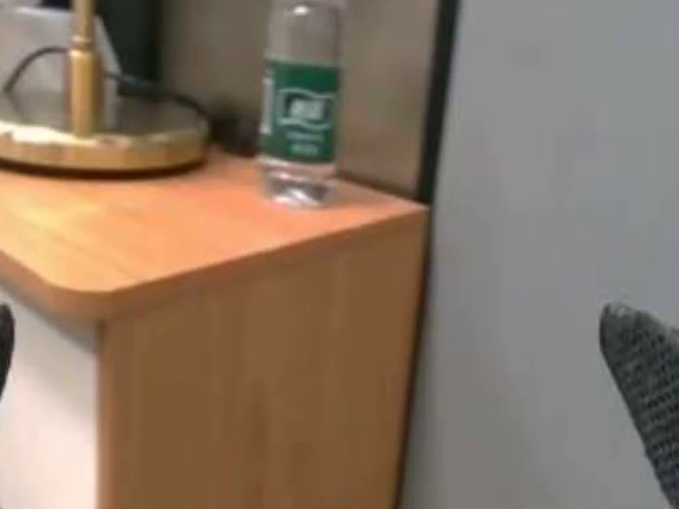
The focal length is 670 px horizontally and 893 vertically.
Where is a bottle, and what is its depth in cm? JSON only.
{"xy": [303, 49], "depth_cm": 51.0}
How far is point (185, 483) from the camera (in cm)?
44.2
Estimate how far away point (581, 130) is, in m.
0.480
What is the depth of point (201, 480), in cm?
45.2
